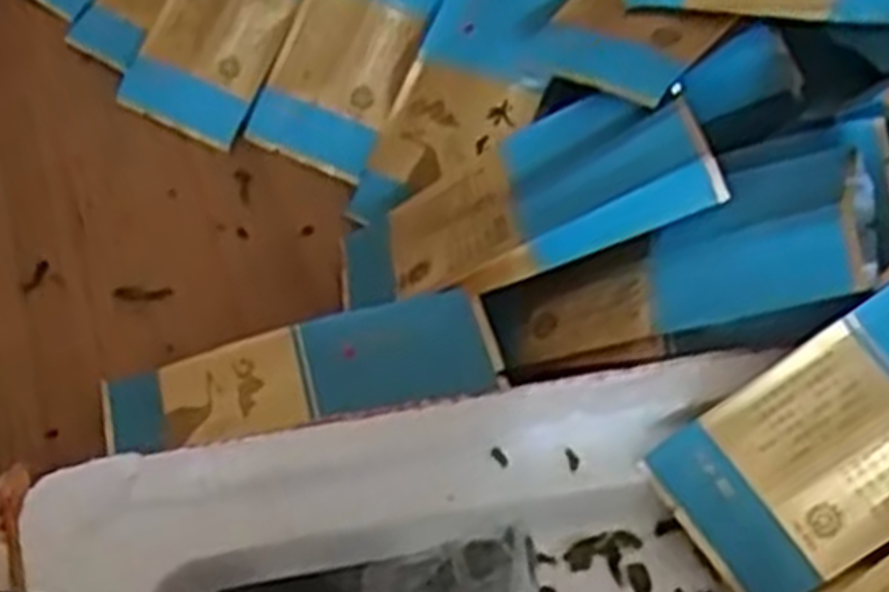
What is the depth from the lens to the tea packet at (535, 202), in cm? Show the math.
Edges: (343, 272), (704, 133)
Real span parallel to the image plane ≈ 13.1 cm
Span in the image = √((704 − 343)² + (272 − 133)²) = 387 px
Focal length ≈ 1250 px
Distance from the camera = focal length × real span ÷ span in the image = 1250 × 13.1 ÷ 387 = 42.3 cm
